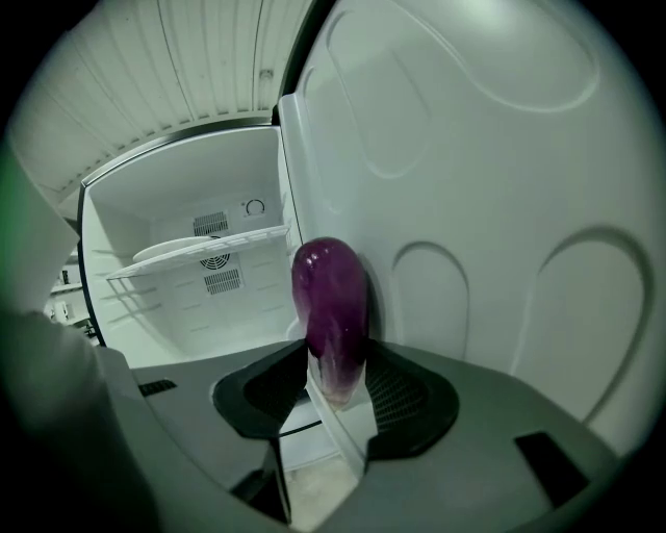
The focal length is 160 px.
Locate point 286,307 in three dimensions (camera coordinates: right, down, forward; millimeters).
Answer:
(-130, 112, 397)

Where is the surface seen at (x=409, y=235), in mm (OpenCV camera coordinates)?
(31, -13, 63)

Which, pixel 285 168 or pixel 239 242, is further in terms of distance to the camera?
pixel 239 242

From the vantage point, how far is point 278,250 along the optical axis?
0.382 metres

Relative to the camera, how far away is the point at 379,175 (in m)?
0.067

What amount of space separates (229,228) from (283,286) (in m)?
0.202

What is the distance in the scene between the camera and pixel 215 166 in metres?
0.213

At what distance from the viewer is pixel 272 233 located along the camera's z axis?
0.254 m

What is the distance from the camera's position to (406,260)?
68 mm

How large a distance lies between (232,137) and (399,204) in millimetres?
268

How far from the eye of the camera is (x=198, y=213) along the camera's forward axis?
1.007 feet

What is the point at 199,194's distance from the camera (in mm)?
275

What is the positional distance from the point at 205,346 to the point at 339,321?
0.452 metres

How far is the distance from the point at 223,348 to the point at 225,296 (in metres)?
0.142

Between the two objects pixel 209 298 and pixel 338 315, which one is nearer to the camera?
pixel 338 315

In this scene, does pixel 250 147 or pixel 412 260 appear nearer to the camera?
pixel 412 260

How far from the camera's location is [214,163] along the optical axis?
8.13 inches
